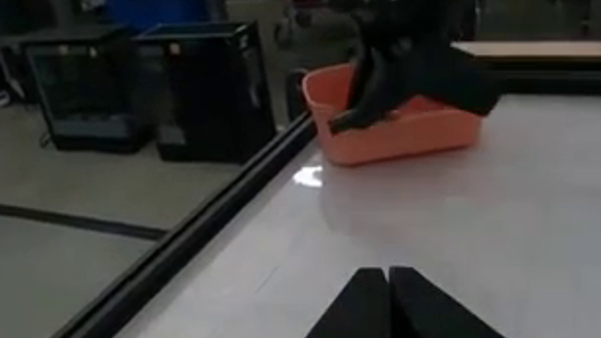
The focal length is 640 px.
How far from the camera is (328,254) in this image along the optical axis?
0.43 m

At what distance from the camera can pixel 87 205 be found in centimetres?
244.9

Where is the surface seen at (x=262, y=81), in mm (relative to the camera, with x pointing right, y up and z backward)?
(-152, 349, -2573)

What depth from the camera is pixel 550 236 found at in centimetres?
41.0

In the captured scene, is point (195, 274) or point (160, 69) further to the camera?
point (160, 69)

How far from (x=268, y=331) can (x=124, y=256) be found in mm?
1803

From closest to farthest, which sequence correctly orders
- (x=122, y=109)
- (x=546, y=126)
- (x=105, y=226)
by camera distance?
(x=546, y=126) < (x=105, y=226) < (x=122, y=109)

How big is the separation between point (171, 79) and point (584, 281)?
2.33 m

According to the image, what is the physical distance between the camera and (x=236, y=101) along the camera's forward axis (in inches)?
98.58

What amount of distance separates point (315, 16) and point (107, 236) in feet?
7.43

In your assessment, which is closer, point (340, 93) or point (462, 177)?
point (462, 177)

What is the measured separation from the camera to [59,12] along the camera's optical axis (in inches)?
134.74

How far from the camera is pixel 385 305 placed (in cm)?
8.7

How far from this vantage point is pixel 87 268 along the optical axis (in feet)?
6.73

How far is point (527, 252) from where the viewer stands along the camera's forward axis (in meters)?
0.40

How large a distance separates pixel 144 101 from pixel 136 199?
1.752 ft

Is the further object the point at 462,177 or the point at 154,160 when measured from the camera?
the point at 154,160

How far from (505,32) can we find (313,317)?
307.2 centimetres

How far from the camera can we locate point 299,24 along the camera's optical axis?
4.04 m

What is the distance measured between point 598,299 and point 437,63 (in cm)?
16.9

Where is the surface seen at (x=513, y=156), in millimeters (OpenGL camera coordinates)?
(175, 10, -517)

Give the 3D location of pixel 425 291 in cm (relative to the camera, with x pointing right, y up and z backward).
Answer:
(1.8, -1.8, -9.3)

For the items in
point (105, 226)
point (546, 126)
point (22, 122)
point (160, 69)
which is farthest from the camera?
point (22, 122)
